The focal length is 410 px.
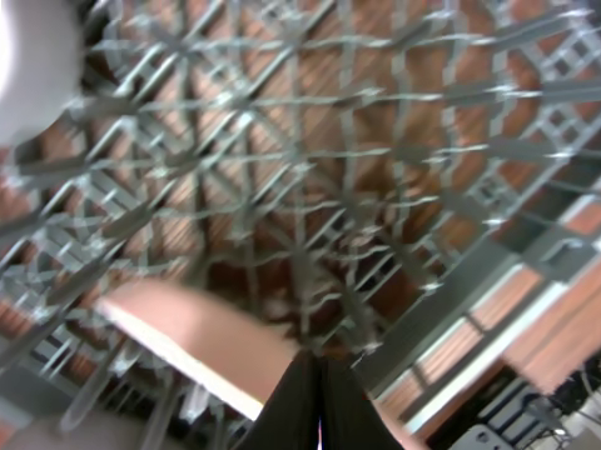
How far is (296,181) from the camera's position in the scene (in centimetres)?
29.7

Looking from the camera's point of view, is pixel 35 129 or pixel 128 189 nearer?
pixel 35 129

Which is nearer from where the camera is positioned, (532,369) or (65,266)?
(65,266)

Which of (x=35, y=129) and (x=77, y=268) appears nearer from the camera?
(x=35, y=129)

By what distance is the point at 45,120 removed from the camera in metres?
0.240

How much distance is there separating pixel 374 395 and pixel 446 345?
0.063m

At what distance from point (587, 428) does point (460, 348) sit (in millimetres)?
1426

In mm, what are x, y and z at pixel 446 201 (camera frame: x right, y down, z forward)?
(107, -17, 294)

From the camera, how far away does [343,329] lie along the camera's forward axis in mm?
323

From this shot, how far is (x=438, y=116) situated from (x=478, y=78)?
0.127ft

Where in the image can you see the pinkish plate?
(183, 336)

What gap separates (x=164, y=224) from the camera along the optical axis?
11.98 inches

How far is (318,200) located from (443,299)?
0.119 metres

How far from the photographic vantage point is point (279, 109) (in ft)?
0.936

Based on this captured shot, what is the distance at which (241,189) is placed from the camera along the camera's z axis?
298mm

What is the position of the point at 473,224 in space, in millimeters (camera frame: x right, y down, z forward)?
(137, -1, 314)

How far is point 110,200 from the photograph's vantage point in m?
0.296

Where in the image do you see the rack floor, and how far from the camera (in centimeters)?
(296, 188), 29.8 centimeters

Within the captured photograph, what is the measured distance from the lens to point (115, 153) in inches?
11.33
